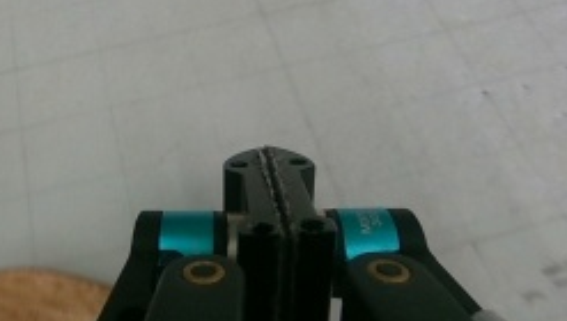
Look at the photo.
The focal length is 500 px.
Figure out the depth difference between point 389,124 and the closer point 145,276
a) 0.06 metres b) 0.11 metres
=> a
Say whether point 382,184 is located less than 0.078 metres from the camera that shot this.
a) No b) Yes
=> a
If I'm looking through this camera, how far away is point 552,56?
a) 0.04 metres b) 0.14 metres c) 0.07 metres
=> b
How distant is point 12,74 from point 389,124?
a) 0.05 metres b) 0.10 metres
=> b
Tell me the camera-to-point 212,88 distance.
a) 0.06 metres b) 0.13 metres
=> b
